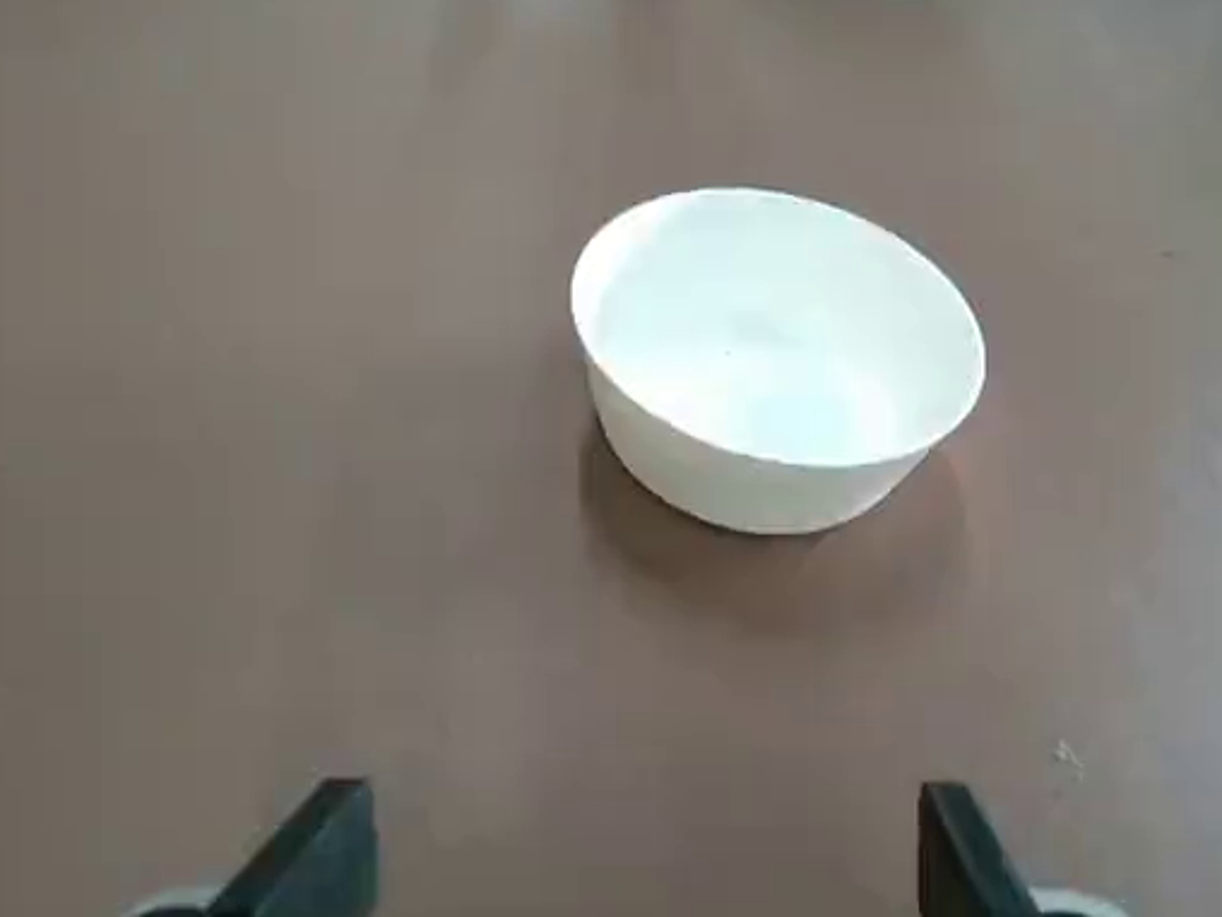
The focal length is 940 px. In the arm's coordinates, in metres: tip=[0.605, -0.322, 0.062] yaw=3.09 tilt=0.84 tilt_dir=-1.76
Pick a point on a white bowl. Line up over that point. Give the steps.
White bowl: at (780, 357)
Where the gripper would land: (626, 905)
Error right in the image ≈ 0.041 m
Error up in the image ≈ 0.179 m
Image right, in the arm's axes = (cos(yaw), sin(yaw)) = (cos(3.09), sin(3.09)) = (-0.999, 0.052)
Image up, in the arm's axes = (-sin(yaw), cos(yaw)) = (-0.052, -0.999)
Move = error right × image right + error up × image up = 0.041 × (-0.999, 0.052) + 0.179 × (-0.052, -0.999) = (-0.050, -0.177) m
New position = tip + move = (0.605, -0.322) + (-0.050, -0.177) = (0.555, -0.499) m
Length of the move = √((-0.050)² + (-0.177)²) = 0.184 m
Already lined up (within 0.02 m)? 0.184 ≥ 0.02, so no
